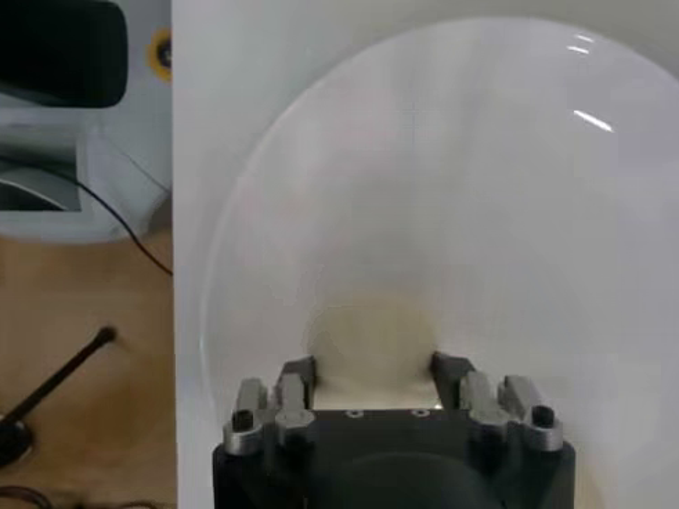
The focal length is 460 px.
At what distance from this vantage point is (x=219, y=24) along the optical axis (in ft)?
0.85

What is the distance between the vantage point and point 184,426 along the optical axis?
258 millimetres

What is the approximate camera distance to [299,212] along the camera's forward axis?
0.24m

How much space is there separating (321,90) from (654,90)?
17.3cm

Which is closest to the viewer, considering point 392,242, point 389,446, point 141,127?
point 389,446

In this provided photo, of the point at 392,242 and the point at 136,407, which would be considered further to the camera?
the point at 136,407

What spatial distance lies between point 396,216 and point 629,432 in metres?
0.18

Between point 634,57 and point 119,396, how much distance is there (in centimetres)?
108.0

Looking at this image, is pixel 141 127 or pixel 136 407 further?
pixel 136 407

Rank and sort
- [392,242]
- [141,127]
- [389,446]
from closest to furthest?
[389,446]
[392,242]
[141,127]

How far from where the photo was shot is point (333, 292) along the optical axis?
0.822ft

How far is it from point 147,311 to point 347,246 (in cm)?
86.7

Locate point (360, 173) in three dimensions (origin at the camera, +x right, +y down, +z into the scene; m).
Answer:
(0.011, -0.043, 0.243)

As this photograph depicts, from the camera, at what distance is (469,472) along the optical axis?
0.13 metres

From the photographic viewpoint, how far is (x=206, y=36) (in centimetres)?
25.8

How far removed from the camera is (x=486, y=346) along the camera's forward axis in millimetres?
255

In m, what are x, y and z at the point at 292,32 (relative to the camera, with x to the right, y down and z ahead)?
(-0.026, -0.124, 0.258)

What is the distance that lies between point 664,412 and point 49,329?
110.9 centimetres

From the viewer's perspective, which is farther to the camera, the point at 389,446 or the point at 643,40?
the point at 643,40

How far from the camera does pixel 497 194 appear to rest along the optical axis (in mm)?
251

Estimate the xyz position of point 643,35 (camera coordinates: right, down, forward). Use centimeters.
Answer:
(17.6, -12.7, 25.7)

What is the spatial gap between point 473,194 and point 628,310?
112 millimetres

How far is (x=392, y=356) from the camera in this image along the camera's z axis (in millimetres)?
231
